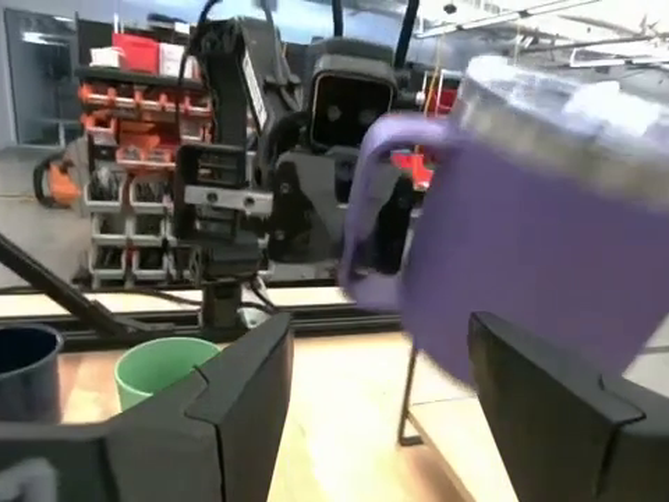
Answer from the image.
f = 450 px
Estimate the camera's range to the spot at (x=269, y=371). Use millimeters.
81 mm from the camera.

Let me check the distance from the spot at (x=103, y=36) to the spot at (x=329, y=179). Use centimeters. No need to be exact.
409 cm

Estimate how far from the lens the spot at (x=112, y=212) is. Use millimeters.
2014 mm from the camera.

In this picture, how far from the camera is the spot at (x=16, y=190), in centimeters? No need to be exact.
That's 398 cm.

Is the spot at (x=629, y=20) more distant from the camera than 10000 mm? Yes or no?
no

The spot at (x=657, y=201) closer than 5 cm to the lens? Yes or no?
no

